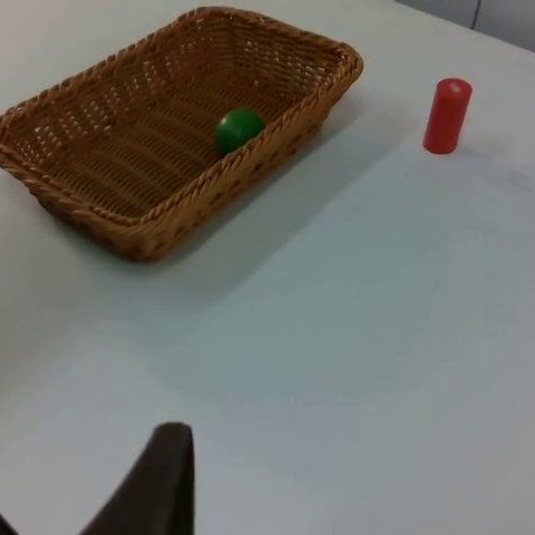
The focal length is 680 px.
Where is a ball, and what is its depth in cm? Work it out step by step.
Position in the image: (240, 129)
Edge pixels: (215, 142), (257, 115)
Span in the image = √((257 - 215)² + (142 - 115)²) = 50 px
True span ≈ 4.1 cm
Depth = focal length · true span / span in the image = 680 · 4.1 / 50 = 55.8 cm
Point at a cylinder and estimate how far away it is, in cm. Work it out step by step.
Position in the image: (447, 114)
Edge pixels: (435, 154), (457, 78)
Span in the image = √((457 - 435)² + (154 - 78)²) = 79 px
True span ≈ 6.7 cm
Depth = focal length · true span / span in the image = 680 · 6.7 / 79 = 57.7 cm
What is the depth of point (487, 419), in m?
0.430
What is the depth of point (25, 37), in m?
0.760
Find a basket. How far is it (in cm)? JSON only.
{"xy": [153, 237], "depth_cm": 48.0}
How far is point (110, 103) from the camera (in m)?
0.617
